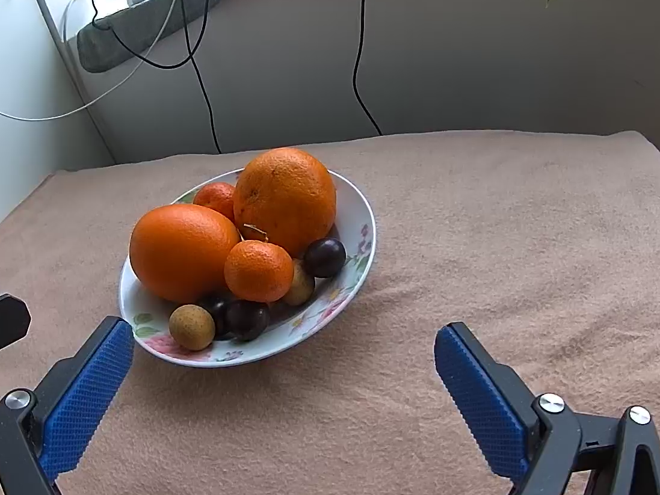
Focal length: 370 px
I'd like to know the distance between the flowered plate seen at <140, 309> and the tan round fruit seen at <190, 322>. I need it in cm. Round it. Return JSON.
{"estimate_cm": 6}

As seen in the photo, which lies farther from the camera: the tan round fruit seen at <190, 322> or the flowered plate seen at <140, 309>? Return JSON.
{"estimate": "flowered plate"}

